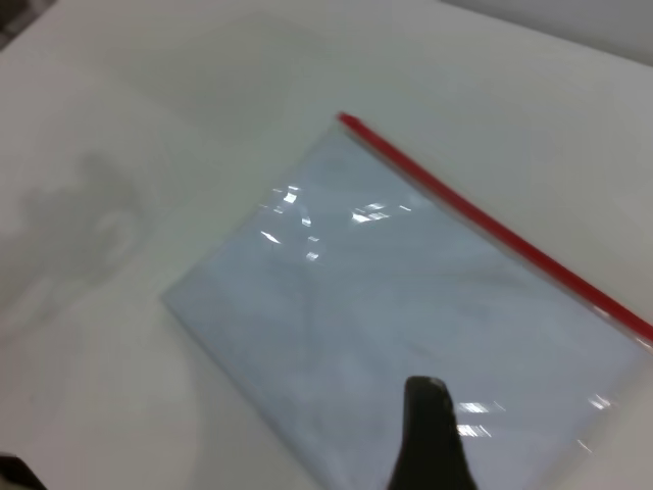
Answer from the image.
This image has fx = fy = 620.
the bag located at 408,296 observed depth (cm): 46.6
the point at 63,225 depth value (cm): 60.0
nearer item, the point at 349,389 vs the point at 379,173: point at 349,389
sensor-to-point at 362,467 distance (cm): 41.6
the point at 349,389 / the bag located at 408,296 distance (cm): 8.2
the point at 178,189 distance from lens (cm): 58.2
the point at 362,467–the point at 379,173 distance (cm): 23.9
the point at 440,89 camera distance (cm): 55.9
